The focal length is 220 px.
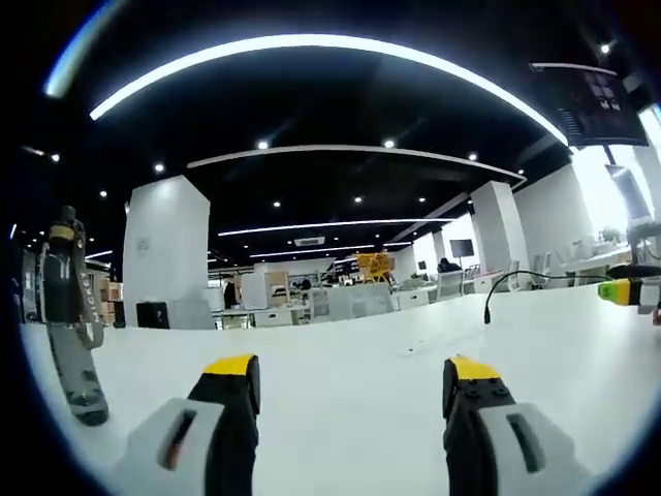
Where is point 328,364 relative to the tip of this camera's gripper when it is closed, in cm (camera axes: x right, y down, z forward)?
(-3.3, 16.4, 26.3)

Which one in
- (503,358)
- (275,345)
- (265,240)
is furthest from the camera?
(265,240)

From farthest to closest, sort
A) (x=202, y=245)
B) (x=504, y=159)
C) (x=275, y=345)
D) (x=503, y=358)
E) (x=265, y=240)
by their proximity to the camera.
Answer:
1. (x=265, y=240)
2. (x=504, y=159)
3. (x=202, y=245)
4. (x=275, y=345)
5. (x=503, y=358)

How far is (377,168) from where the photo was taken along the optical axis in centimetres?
354.5

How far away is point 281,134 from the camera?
249.0cm

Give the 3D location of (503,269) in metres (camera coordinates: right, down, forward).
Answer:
(2.965, 0.280, 3.364)

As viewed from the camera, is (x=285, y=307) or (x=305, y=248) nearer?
(x=285, y=307)

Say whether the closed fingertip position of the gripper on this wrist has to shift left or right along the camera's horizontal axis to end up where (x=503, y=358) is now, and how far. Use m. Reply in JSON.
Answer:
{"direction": "right", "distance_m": 0.242}

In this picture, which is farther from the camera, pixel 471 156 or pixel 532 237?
pixel 532 237

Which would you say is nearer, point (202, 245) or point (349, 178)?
point (202, 245)

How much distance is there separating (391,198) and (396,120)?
2.365 meters

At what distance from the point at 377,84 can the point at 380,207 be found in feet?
10.950

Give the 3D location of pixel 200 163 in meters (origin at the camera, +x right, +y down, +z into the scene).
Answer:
(-1.930, -1.193, 2.209)

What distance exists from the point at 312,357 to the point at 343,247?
5145 millimetres

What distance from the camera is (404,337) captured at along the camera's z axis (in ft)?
1.689

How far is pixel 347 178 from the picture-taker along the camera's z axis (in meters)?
3.744

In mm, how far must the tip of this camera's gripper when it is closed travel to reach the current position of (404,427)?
137

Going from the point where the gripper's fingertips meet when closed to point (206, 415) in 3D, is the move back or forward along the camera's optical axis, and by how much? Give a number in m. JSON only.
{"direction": "back", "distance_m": 0.065}

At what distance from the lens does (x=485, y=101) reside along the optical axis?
188.6 cm

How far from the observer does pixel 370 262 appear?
277.6 centimetres

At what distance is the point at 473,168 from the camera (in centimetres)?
355.7

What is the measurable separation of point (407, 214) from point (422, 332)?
551.2cm

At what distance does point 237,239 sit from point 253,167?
2.813 meters

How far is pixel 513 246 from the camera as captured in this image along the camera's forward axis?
3.262 meters

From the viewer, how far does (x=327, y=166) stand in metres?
3.321

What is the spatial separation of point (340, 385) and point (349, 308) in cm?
118.3

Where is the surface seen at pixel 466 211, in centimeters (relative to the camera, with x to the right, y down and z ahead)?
(338.4, -122.5, 546.6)
